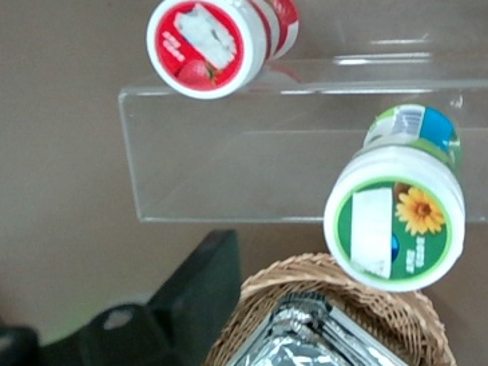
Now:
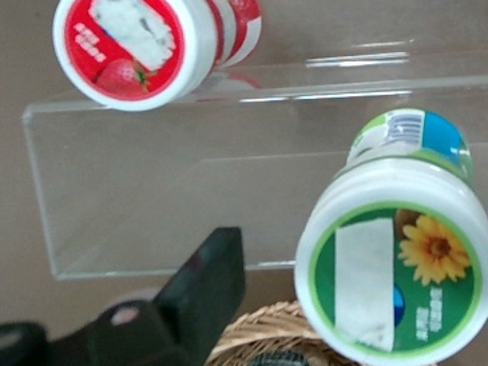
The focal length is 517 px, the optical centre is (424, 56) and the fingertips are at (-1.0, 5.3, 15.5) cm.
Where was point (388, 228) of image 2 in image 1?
[388, 195]
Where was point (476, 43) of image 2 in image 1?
[475, 48]
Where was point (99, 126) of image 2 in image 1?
[176, 107]
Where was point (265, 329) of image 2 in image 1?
[294, 273]
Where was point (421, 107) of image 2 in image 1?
[423, 104]
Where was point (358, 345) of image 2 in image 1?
[366, 273]
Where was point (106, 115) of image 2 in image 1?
[183, 100]
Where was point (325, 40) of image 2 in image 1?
[350, 41]
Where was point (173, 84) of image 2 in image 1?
[234, 80]
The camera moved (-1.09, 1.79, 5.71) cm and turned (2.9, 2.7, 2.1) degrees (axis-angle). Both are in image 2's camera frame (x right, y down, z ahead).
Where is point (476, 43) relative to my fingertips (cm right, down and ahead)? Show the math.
In image 1: (475, 48)
Lens distortion: small
Corrected for the turn = (475, 48) rotated by (-2.9, -2.7, -2.1) degrees = (451, 73)
Shift in y = 73 − 43 = 30 px
Pixels from centre = 73 − 56 = 17 px
Depth = (focal length × move down − pixels from centre × move ahead) ÷ shift = (517 × 1.79 − 17 × 5.71) ÷ 30 = (925.43 − 97.07) ÷ 30 = 828.36 ÷ 30 = 27.6 cm
Right of the camera = (x − centre x) × depth ÷ focal length = (476 − 424) × 27.6 ÷ 517 = 2.8 cm
Down from the camera = (y − centre y) × depth ÷ focal length = (43 − 56) × 27.6 ÷ 517 = -0.7 cm
From the fingertips = (right, down, depth) − fingertips = (2.8, -0.7, 27.6) − (-1.0, 5.3, 15.5) = (3.8, -6.0, 12.1) cm
Would the fingertips close on that exact spot? no
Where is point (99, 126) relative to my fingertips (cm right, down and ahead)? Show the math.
In image 1: (176, 107)
Lens distortion: small
Corrected for the turn = (176, 107) rotated by (-2.9, -2.7, -2.1) degrees = (146, 145)
Shift in x = 146 − 99 = 47 px
Pixels from centre = 146 − 424 = -278 px
Depth = (focal length × move right − pixels from centre × move ahead) ÷ shift = (517 × (-1.09) − (-278) × 5.71) ÷ 47 = (-563.53 − (-1587.38)) ÷ 47 = 1023.85 ÷ 47 = 21.8 cm
Right of the camera = (x − centre x) × depth ÷ focal length = (99 − 424) × 21.8 ÷ 517 = -13.7 cm
Down from the camera = (y − centre y) × depth ÷ focal length = (126 − 56) × 21.8 ÷ 517 = 3.0 cm
From the fingertips = (right, down, depth) − fingertips = (-13.7, 3.0, 21.8) − (-1.0, 5.3, 15.5) = (-12.7, -2.3, 6.3) cm
Would the fingertips close on that exact spot? no
